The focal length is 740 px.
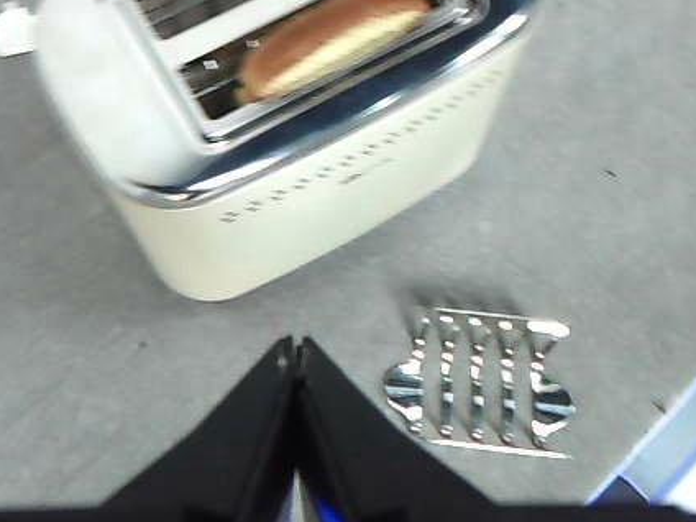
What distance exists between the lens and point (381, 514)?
0.07 metres

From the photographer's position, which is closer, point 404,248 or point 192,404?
point 192,404

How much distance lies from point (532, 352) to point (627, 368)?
0.200 feet

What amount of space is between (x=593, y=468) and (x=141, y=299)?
0.31 metres

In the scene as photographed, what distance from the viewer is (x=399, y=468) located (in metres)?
0.09

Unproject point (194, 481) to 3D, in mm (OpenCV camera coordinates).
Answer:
(-17, 25, 84)

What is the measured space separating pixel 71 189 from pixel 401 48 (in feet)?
0.93

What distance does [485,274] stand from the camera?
52.1 cm

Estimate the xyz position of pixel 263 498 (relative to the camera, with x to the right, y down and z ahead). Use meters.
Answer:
(-0.010, 0.029, 0.092)

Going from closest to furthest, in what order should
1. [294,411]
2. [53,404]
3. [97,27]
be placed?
[294,411] < [97,27] < [53,404]

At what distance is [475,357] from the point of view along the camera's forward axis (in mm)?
501

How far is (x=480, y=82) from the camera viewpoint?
39.4 cm

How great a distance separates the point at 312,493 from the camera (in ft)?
0.35

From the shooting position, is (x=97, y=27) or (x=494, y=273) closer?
(x=97, y=27)

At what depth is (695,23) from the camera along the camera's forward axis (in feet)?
1.98

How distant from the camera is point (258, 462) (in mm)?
89

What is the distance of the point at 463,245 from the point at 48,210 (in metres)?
0.29

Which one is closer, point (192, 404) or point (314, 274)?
point (192, 404)

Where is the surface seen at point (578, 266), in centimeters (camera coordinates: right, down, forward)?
(15.8, 0.3, 52.7)

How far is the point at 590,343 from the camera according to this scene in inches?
20.04

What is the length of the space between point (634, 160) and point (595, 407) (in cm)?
18.6

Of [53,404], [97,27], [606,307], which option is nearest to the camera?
[97,27]

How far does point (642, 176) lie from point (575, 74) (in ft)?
0.31
